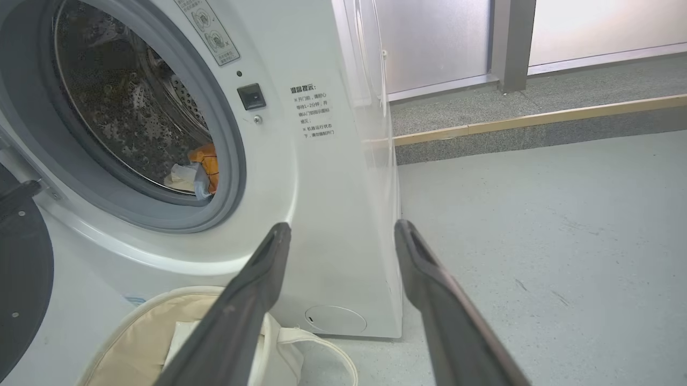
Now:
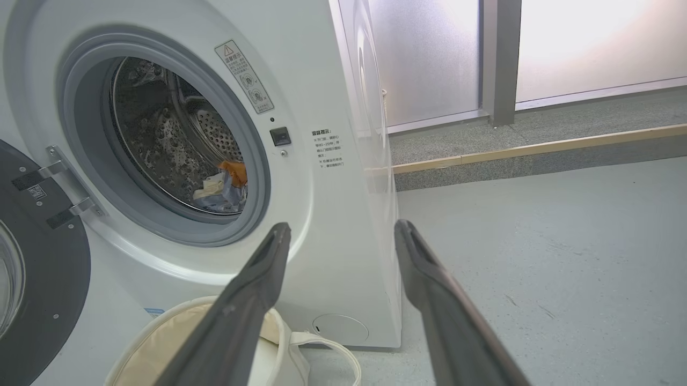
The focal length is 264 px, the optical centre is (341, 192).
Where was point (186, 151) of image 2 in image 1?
[161, 122]
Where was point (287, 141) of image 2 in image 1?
[261, 103]
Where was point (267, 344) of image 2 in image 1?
hidden
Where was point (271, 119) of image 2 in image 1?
[238, 73]
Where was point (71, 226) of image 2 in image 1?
[21, 213]
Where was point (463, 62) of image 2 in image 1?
[472, 20]
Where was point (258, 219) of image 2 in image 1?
[235, 200]
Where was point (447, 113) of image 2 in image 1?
[452, 79]
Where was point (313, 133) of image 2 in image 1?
[293, 90]
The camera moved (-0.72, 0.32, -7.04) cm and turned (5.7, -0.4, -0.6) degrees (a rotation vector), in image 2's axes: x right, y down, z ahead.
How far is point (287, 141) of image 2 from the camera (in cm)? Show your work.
Match in image 1: (261, 103)
Lens distortion: small
Without the rotation = (261, 103) rotated by (-5.7, 0.4, 0.6) degrees = (266, 131)
Shift in x = 266 - 287 = -21 px
Pixels from centre = 266 - 341 = -75 px
Depth = (focal length × move right - pixels from centre × move ahead) / shift = (264 × (-0.72) - (-75) × (-7.04)) / (-21) = (-190.08 - 528) / (-21) = -718.08 / (-21) = 34.2 cm
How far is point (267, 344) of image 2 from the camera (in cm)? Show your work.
Match in image 1: hidden, so can't triangulate
Depth ≈ 51.0 cm
